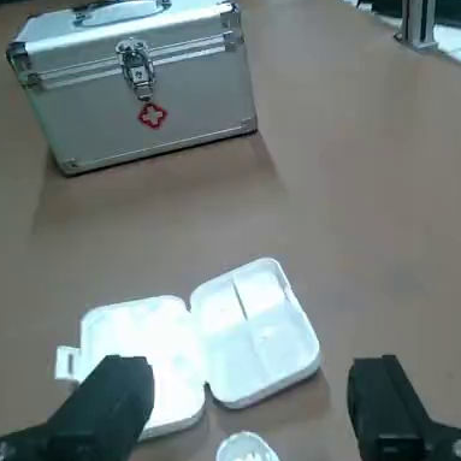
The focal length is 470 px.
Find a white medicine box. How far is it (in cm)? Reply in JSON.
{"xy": [244, 341], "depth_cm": 31.7}
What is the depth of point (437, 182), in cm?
47.1
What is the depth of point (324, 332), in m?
0.339
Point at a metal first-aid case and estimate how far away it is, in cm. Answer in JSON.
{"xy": [137, 76], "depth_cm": 51.0}
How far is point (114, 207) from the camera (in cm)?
50.4
